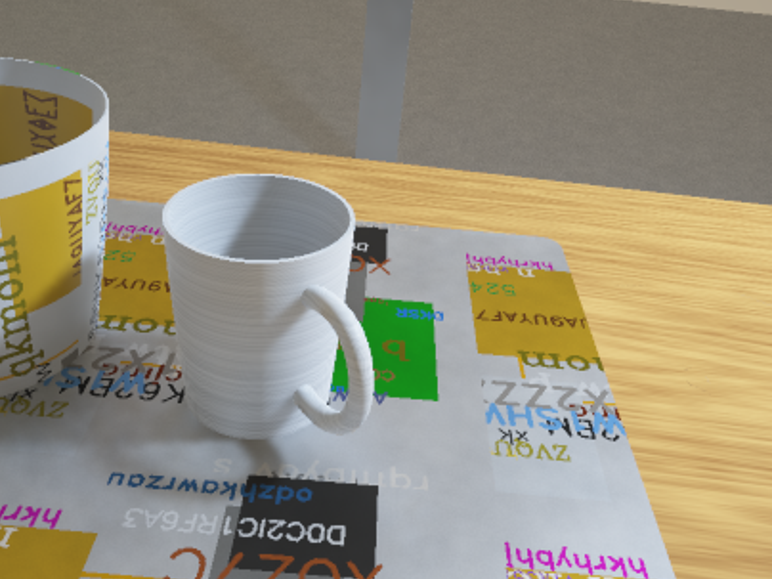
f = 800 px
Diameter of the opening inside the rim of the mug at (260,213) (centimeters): 7.8
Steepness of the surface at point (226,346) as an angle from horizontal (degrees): 86
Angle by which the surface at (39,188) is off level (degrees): 86
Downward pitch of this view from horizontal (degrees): 33
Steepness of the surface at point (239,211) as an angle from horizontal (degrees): 87
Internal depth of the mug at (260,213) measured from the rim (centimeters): 9.2
